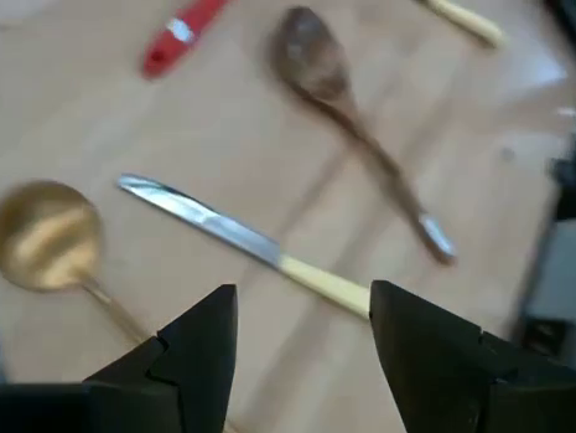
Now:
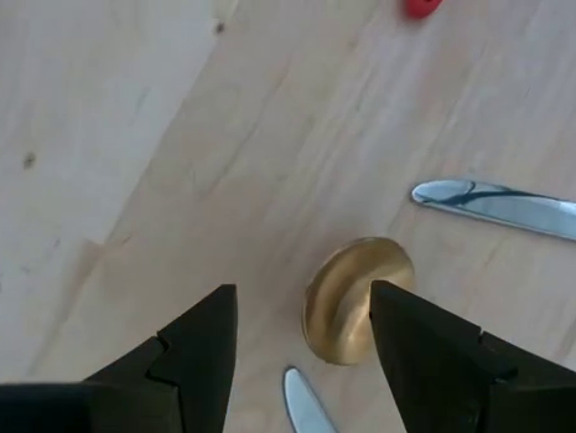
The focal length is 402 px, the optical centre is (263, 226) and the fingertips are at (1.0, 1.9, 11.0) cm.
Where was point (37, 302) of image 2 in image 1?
out of view
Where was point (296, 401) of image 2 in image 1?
out of view
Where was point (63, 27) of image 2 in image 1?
out of view
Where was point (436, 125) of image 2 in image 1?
[148, 143]
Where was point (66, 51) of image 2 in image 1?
out of view
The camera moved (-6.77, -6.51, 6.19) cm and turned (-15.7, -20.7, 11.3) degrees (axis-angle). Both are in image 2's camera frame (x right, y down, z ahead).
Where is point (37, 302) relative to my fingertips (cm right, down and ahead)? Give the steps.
Same point in image 1: out of view, so can't triangulate
Estimated depth ~ 14.6 cm
Right of the camera = (x - centre x) * depth / focal length = (37 - 263) * 14.6 / 402 = -8.2 cm
Down from the camera = (y - centre y) * depth / focal length = (302 - 226) * 14.6 / 402 = 2.8 cm
From the fingertips = (right, down, depth) - fingertips = (-8.2, 2.8, 14.6) - (1.0, 1.9, 11.0) = (-9.2, 0.9, 3.6) cm
Is that point where the fingertips would close? no
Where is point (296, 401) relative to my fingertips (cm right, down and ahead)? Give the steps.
Same point in image 1: out of view, so can't triangulate
Estimated depth ~ 15.7 cm
Right of the camera = (x - centre x) * depth / focal length = (296 - 263) * 15.7 / 402 = 1.3 cm
Down from the camera = (y - centre y) * depth / focal length = (401 - 226) * 15.7 / 402 = 6.8 cm
From the fingertips = (right, down, depth) - fingertips = (1.3, 6.8, 15.7) - (1.0, 1.9, 11.0) = (0.3, 4.9, 4.7) cm
Is that point where the fingertips would close? no
